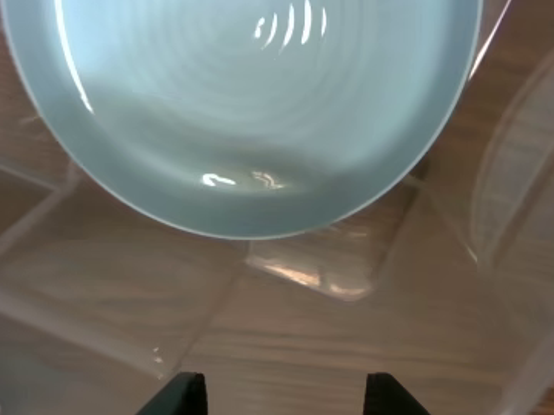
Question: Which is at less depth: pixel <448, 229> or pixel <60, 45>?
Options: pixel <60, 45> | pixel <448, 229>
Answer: pixel <60, 45>

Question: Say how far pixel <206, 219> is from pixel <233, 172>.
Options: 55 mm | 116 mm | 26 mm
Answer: 26 mm

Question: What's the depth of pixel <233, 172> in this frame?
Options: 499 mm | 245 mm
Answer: 245 mm

